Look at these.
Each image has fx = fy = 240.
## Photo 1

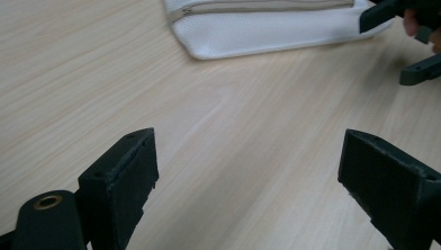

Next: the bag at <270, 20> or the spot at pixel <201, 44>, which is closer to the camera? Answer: the spot at pixel <201, 44>
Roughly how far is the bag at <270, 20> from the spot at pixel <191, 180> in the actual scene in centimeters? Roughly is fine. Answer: Straight line: 23 cm.
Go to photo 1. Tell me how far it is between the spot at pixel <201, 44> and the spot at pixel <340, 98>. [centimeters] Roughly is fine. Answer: Approximately 17 cm.
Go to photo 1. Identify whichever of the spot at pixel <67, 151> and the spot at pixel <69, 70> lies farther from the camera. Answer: The spot at pixel <69, 70> is further.
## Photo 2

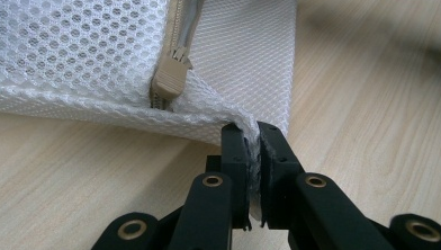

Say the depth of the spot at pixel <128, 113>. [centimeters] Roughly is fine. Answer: 10 cm or so.
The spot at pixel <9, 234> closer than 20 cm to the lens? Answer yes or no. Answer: yes
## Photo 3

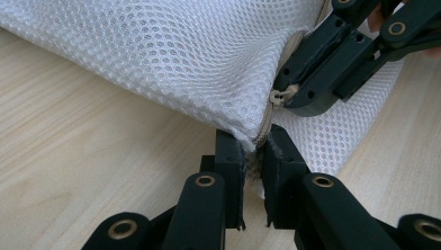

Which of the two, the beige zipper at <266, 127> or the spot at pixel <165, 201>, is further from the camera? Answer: The spot at pixel <165, 201> is further.
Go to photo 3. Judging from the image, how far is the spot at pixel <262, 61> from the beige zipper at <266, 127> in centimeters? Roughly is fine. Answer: Straight line: 3 cm.
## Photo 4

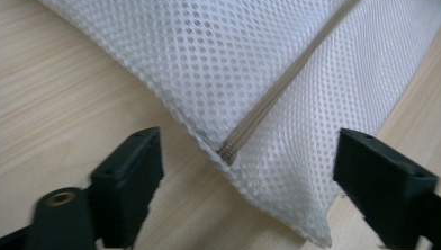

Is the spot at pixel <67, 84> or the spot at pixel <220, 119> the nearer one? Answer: Going with the spot at pixel <220, 119>.
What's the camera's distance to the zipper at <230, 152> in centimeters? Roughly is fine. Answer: Maybe 11 cm.
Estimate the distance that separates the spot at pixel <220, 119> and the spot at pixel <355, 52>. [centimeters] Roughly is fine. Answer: About 12 cm.
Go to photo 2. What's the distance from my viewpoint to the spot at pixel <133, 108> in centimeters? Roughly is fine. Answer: 10 cm, roughly.
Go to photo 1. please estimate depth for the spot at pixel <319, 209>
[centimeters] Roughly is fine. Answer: Maybe 20 cm.
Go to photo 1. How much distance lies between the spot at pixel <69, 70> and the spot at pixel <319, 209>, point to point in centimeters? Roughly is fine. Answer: I'd say 26 cm.
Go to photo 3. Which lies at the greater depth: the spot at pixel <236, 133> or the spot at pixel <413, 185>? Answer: the spot at pixel <413, 185>
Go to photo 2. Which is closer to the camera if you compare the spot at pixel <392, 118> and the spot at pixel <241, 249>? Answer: Looks like the spot at pixel <241, 249>.
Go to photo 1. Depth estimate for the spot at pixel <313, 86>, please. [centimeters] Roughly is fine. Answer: Close to 27 cm.
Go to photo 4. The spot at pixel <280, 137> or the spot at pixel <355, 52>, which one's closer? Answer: Going with the spot at pixel <280, 137>.
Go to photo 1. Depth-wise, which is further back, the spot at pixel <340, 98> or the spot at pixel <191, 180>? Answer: The spot at pixel <340, 98> is the farther one.
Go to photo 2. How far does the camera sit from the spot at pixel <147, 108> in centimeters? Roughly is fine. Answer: It's roughly 10 cm from the lens.
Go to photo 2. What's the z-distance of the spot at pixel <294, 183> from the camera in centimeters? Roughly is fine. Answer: Roughly 7 cm from the viewpoint.
